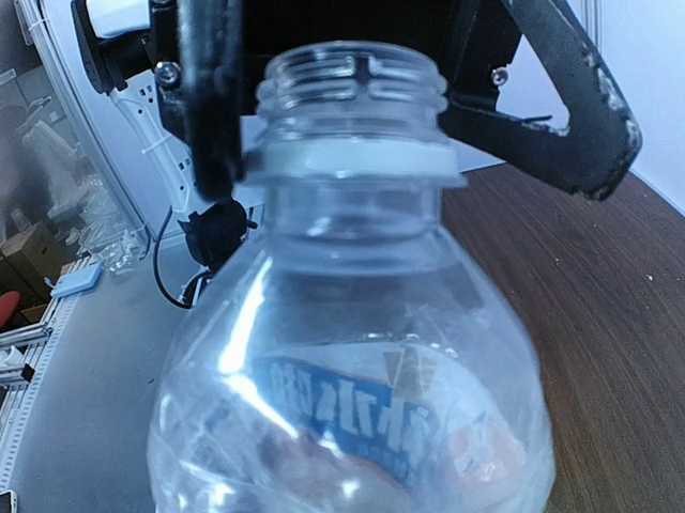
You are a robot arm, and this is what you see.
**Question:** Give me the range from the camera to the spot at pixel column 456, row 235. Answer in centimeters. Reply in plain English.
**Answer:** The camera is separated from the spot at pixel column 456, row 235 by 52.5 cm.

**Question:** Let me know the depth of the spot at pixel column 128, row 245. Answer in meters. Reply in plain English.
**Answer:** Seen from the camera, the spot at pixel column 128, row 245 lies at a depth of 0.693 m.

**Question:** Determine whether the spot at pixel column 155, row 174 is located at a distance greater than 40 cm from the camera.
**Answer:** yes

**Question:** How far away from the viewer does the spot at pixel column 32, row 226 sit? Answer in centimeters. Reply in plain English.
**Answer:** From where the picture was taken, the spot at pixel column 32, row 226 is about 208.0 cm away.

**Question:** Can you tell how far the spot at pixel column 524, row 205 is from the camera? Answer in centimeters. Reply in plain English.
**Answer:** The spot at pixel column 524, row 205 has a depth from the camera of 54.1 cm.

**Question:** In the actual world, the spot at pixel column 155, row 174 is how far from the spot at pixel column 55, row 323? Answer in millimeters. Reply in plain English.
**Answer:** The actual distance between the spot at pixel column 155, row 174 and the spot at pixel column 55, row 323 is close to 392 mm.

